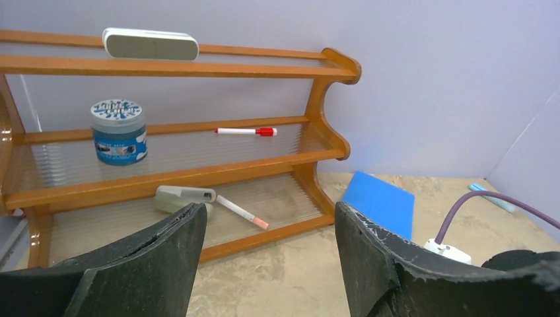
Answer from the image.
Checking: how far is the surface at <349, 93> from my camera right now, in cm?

62.0 centimetres.

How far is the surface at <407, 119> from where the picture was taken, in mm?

696 millimetres.

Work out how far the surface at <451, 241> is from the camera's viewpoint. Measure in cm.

62.6 centimetres.

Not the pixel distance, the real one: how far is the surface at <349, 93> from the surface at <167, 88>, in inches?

14.6 inches.

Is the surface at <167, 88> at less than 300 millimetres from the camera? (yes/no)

No.

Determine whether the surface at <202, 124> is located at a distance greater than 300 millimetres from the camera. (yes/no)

Yes.

